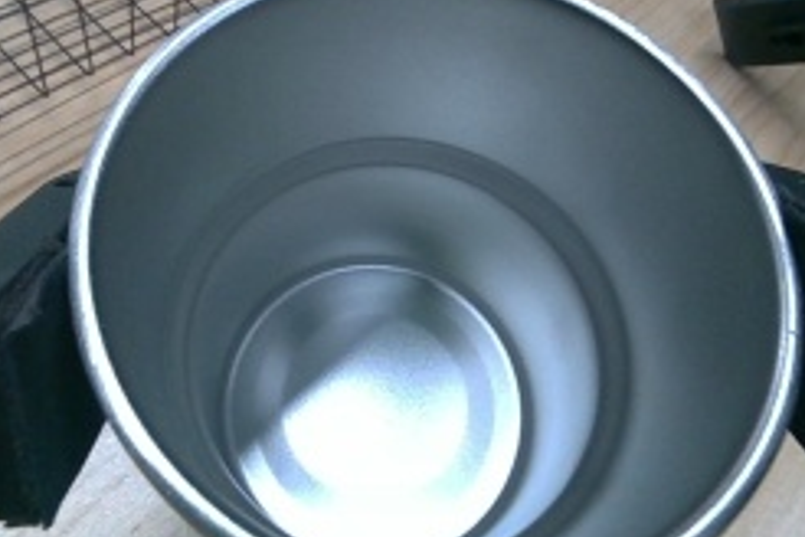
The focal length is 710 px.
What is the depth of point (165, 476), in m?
0.059
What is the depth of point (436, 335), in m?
0.124
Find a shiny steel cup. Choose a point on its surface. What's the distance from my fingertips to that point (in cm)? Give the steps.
Where the fingertips would meet: at (449, 222), depth ≈ 11.2 cm
Shiny steel cup: at (436, 283), depth ≈ 12.4 cm
Forward = object depth - fingertip depth = 12.4 - 11.2 = 1.2 cm
Right of the fingertips ≈ -0.1 cm
Down from the fingertips ≈ 1.1 cm
Straight-line distance = √(forward² + right² + down²) = √(1.2² + (-0.1)² + 1.1²) = 1.6 cm
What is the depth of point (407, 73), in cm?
10.0
